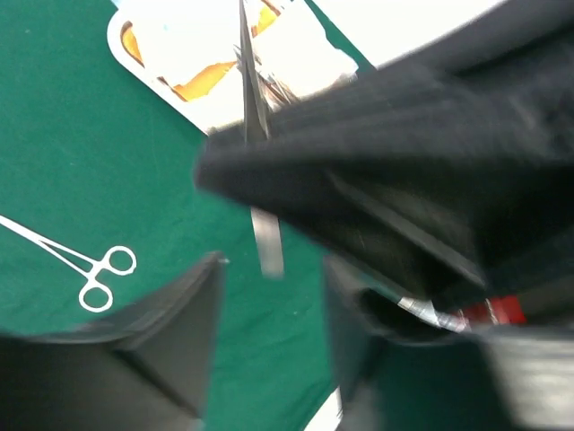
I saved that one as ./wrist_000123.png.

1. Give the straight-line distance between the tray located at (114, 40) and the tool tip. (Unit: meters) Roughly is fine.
0.34
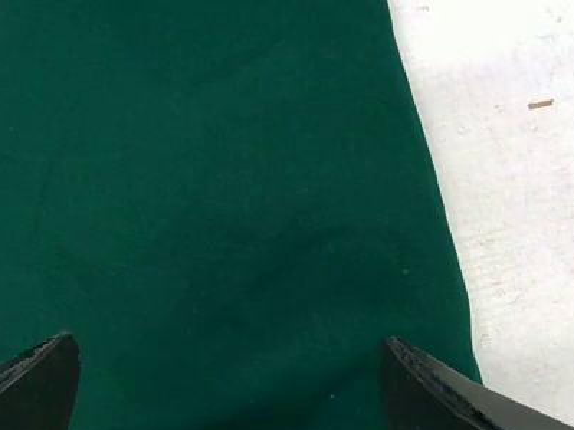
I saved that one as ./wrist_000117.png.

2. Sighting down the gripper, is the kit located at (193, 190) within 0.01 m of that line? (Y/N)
N
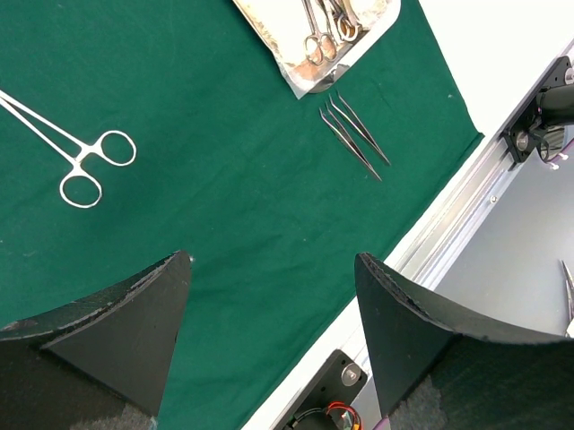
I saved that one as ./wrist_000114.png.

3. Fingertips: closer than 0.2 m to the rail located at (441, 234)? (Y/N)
N
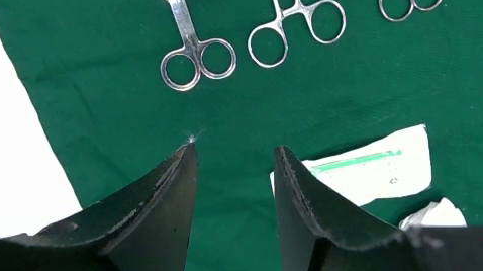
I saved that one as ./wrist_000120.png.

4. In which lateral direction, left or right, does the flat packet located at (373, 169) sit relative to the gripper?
right
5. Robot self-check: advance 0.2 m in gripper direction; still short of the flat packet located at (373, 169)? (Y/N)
N
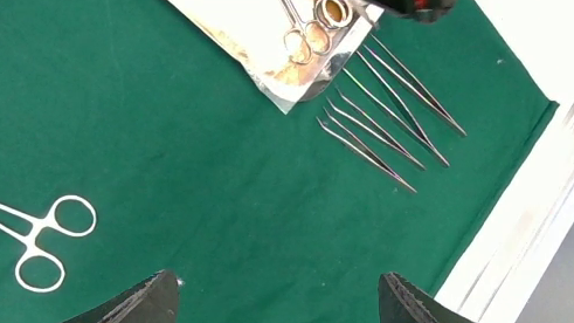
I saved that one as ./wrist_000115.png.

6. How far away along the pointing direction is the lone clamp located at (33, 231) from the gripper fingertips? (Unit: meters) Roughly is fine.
0.11
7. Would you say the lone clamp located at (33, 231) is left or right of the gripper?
left
